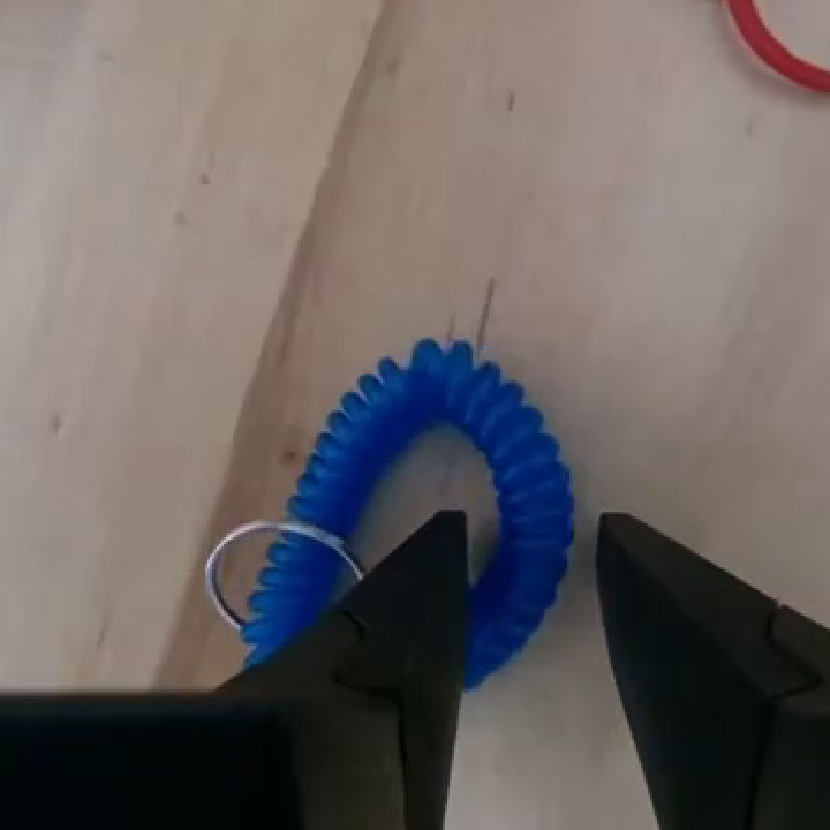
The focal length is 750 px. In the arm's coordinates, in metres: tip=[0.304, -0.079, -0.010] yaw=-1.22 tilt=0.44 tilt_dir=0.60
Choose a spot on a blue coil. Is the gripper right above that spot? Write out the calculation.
Blue coil: at (459, 496)
Going straight down, the gripper lands at: (539, 552)
Error right in the image ~ -0.012 m
Error up in the image ~ 0.008 m
Image right, in the arm's axes = (cos(yaw), sin(yaw)) = (cos(-1.22), sin(-1.22)) = (0.344, -0.939)
Image up, in the arm's axes = (-sin(yaw), cos(yaw)) = (0.939, 0.344)
Move = error right * image right + error up * image up = -0.012 * (0.344, -0.939) + 0.008 * (0.939, 0.344) = (0.003, 0.014) m
New position = tip + move = (0.304, -0.079) + (0.003, 0.014) = (0.307, -0.065) m
Distance to move = sqrt(0.003**2 + 0.014**2) = 0.014 m
Lined up (within 0.02 m)? 0.014 < 0.02, so yes
